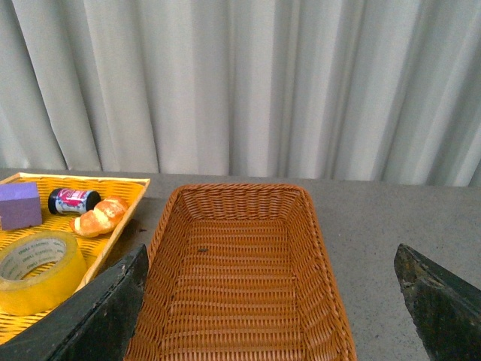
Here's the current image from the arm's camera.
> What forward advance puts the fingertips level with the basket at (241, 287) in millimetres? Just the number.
213
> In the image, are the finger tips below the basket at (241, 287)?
no
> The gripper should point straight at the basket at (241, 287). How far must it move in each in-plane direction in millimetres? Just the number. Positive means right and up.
[-8, -263]
